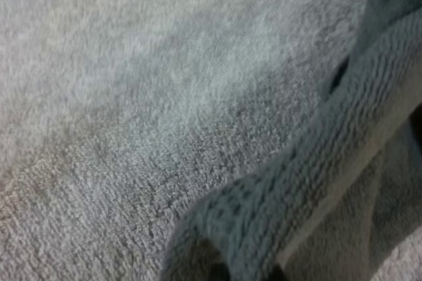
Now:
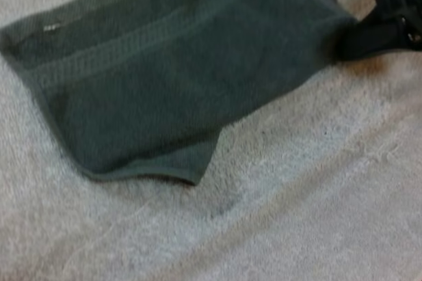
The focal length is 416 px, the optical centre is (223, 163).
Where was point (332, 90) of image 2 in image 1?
out of view
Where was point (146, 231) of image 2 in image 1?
out of view
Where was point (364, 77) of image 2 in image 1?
out of view
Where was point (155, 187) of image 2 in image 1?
out of view
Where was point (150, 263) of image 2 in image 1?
out of view
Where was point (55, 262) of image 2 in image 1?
out of view
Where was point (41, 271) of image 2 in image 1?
out of view
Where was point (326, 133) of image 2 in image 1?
out of view
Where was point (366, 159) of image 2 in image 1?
out of view
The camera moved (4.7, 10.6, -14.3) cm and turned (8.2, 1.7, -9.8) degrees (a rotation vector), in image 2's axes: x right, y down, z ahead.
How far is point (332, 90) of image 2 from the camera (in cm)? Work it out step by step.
Same point in image 1: out of view, so can't triangulate
Depth by eye ≈ 41.5 cm
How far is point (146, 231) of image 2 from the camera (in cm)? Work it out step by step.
Same point in image 1: out of view, so can't triangulate
Depth by eye ≈ 32.8 cm
